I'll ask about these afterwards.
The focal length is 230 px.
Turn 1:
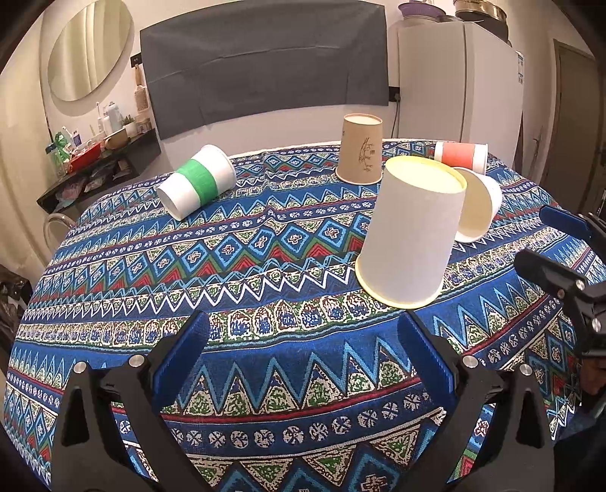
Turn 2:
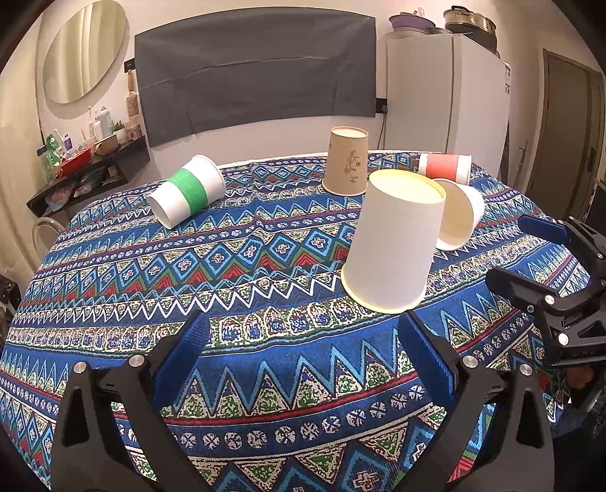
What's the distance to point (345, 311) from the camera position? 172 mm
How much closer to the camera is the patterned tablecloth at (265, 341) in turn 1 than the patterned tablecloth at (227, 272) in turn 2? 63 mm
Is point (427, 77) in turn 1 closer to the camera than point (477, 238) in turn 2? no
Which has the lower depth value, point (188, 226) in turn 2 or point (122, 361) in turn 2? point (122, 361) in turn 2
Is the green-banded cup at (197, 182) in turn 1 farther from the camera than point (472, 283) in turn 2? yes
